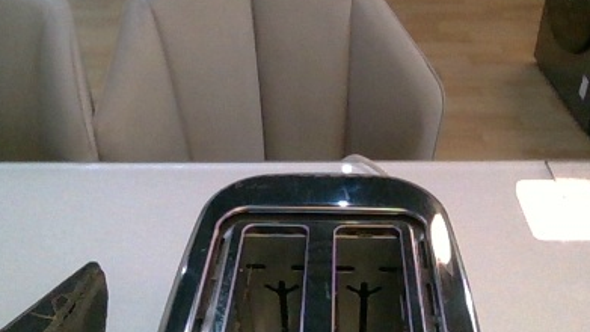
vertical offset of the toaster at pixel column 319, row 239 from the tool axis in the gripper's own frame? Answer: Down 13.8 centimeters.
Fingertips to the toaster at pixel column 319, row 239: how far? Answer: About 23.5 centimeters.
